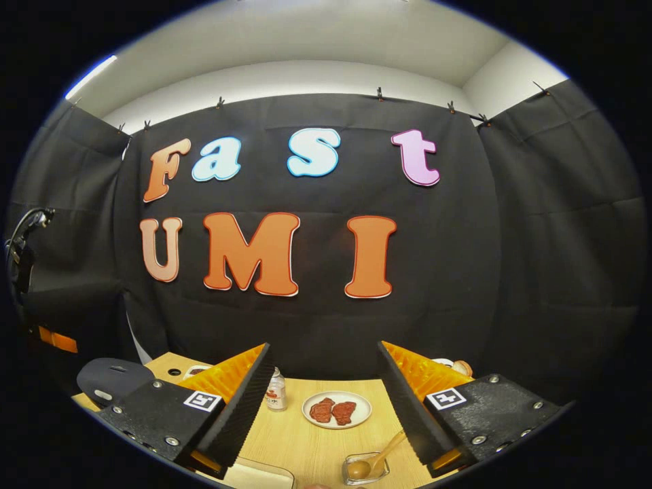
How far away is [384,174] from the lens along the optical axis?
733 mm

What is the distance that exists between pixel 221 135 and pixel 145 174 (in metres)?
0.432

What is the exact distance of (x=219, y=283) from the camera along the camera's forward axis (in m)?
0.707

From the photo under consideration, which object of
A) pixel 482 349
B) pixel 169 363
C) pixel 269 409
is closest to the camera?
pixel 269 409

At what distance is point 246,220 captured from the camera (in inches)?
28.34

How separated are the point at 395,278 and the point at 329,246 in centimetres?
26.0

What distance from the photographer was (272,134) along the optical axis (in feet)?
2.432

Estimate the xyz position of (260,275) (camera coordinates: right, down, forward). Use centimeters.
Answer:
(-22.4, 11.9, 71.2)

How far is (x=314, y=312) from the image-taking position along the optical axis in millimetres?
706

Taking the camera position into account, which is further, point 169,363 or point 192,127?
point 192,127

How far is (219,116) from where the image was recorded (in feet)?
2.434

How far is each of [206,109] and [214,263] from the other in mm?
851

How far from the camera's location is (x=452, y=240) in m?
0.715

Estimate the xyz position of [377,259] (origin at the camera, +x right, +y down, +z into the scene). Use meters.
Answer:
(0.173, 0.056, 0.717)

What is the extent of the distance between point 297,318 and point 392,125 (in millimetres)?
936

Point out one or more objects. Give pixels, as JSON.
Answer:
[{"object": "spoon", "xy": [371, 464]}]

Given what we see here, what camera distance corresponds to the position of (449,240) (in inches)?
28.17

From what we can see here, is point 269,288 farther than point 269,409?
Yes
